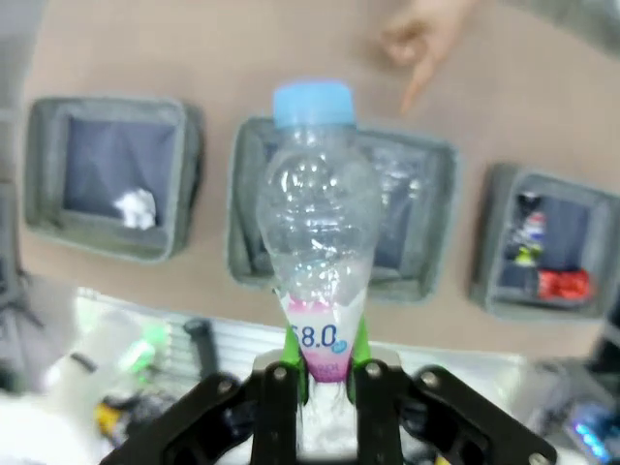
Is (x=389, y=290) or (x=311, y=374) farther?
(x=389, y=290)

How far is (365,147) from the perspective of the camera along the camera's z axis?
1.564 ft

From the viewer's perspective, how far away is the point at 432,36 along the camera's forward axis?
34.5 cm

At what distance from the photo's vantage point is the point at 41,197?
1.566 feet

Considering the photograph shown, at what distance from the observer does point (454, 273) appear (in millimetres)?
526

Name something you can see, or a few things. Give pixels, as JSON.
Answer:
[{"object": "clear bottle", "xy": [317, 223]}]

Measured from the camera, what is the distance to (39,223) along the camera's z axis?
474mm

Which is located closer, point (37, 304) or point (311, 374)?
point (311, 374)

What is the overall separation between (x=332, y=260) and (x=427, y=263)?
409 mm

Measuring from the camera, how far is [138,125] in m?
0.477

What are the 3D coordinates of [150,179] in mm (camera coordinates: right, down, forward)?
(-239, -96, 496)

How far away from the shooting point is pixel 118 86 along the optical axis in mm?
468

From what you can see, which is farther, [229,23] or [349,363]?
[229,23]

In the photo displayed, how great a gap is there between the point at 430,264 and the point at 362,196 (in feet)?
1.314

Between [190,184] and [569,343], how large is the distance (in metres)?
0.745

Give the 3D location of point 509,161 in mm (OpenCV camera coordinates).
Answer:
(314, -129, 484)

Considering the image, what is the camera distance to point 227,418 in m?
0.097

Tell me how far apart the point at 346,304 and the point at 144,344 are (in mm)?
724
